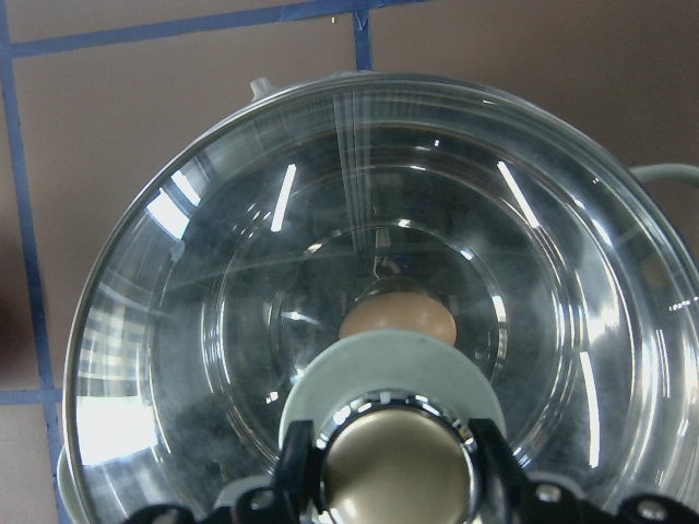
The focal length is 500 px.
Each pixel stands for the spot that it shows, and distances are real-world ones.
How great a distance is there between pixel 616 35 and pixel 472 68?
0.285 ft

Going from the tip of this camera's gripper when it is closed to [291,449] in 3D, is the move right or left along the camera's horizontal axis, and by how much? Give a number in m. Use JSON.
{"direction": "left", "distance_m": 0.028}

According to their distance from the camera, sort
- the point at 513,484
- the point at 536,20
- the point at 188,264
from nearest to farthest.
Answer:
the point at 513,484
the point at 188,264
the point at 536,20

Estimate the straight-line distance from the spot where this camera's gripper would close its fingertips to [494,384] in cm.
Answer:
13.2

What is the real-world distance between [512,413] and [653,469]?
0.275ft

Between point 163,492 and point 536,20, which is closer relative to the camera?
point 163,492

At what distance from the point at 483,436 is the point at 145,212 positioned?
14.6cm

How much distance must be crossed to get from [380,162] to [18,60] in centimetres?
27.3

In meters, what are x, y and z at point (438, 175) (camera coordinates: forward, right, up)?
(0.243, 0.040, 0.040)

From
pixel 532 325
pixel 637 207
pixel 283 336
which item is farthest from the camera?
pixel 283 336

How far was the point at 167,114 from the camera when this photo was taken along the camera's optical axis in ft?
1.084

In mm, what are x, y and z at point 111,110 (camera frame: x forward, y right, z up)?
(334, -162, 98)

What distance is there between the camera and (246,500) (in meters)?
0.110

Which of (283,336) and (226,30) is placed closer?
(283,336)

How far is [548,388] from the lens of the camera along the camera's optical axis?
257 mm

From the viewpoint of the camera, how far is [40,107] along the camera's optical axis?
338 millimetres

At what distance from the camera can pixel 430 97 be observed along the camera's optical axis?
0.633 ft

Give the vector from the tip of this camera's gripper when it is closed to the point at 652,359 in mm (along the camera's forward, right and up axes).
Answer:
(37, 105, 21)

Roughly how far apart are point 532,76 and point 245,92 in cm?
18.0

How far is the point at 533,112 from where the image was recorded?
181mm

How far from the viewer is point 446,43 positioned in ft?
1.021

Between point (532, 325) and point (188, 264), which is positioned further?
point (532, 325)

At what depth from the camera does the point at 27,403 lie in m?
0.355

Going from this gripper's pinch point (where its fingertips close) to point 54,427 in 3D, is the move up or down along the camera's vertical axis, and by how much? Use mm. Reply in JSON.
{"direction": "down", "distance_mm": 59}

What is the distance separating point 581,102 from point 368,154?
0.515 ft

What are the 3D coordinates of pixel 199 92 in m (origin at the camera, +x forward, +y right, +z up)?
(0.327, -0.102, 0.108)

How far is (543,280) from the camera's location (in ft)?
0.818
